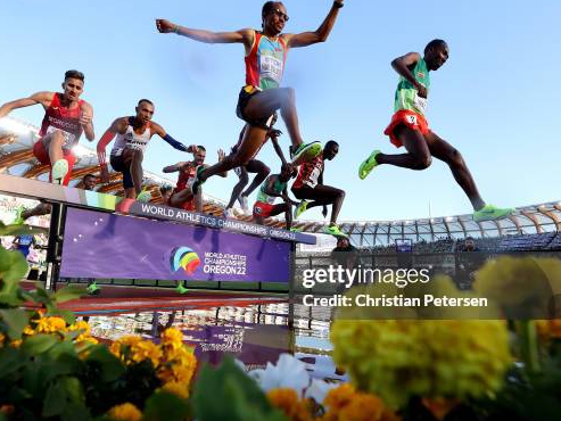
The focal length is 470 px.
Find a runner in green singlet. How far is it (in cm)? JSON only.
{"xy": [420, 132], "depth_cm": 335.9}
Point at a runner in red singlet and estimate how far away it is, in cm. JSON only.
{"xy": [265, 77], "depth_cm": 348.9}
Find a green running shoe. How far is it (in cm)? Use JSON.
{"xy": [492, 213], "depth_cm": 317.5}
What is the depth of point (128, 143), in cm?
488.8
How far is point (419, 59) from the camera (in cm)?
356.0
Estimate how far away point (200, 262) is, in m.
4.42
